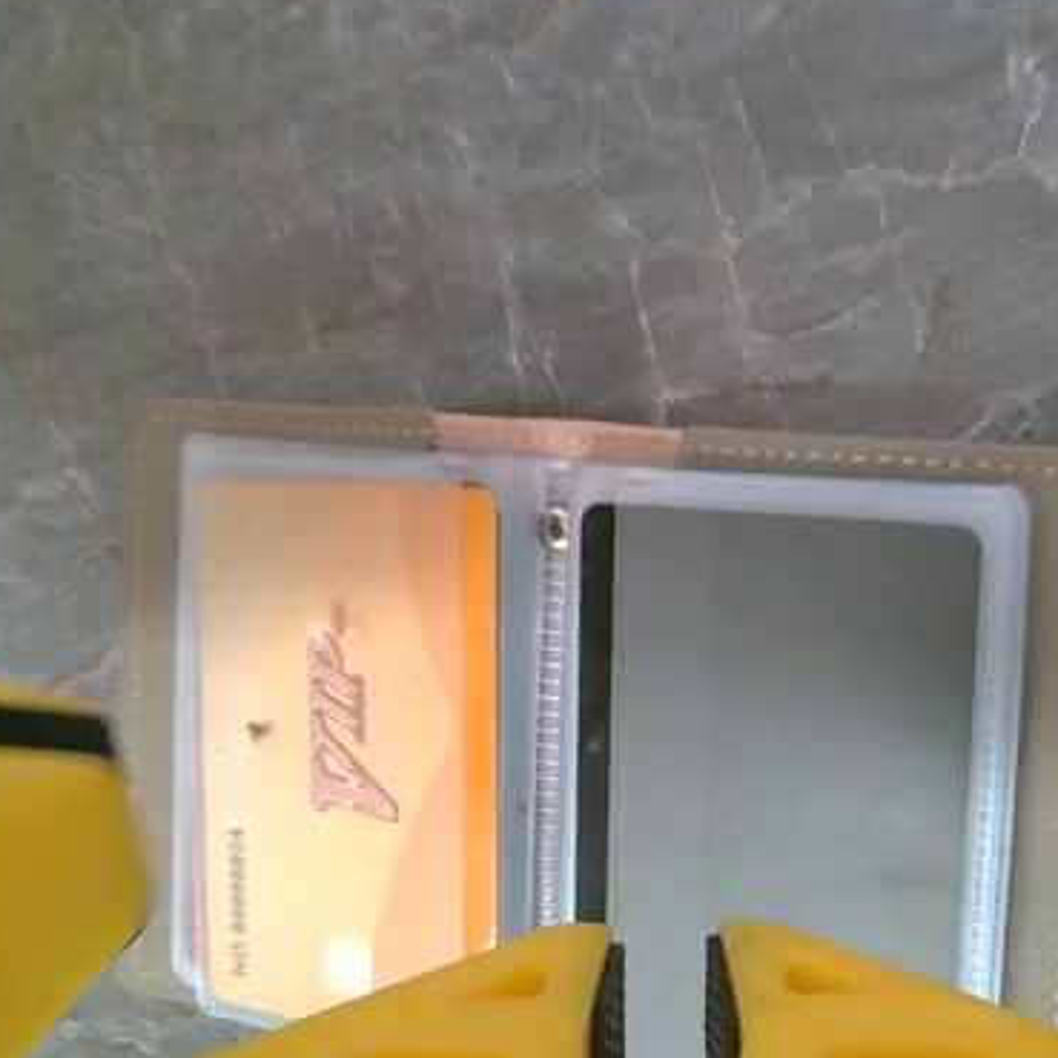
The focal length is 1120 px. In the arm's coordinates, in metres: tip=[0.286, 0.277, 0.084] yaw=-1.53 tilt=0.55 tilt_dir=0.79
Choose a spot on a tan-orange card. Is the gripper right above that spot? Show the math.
Tan-orange card: at (348, 594)
Where the gripper would land: (838, 793)
Gap right in the picture ≈ -0.075 m
Gap up in the picture ≈ 0.024 m
Picture right, in the arm's axes = (cos(yaw), sin(yaw)) = (cos(-1.53), sin(-1.53)) = (0.041, -0.999)
Picture up, in the arm's axes = (-sin(yaw), cos(yaw)) = (0.999, 0.041)
Move = gap right × picture right + gap up × picture up = -0.075 × (0.041, -0.999) + 0.024 × (0.999, 0.041) = (0.021, 0.076) m
New position = tip + move = (0.286, 0.277) + (0.021, 0.076) = (0.307, 0.353) m
Length of the move = √(0.021² + 0.076²) = 0.079 m
Lined up (within 0.02 m)? 0.079 ≥ 0.02, so no
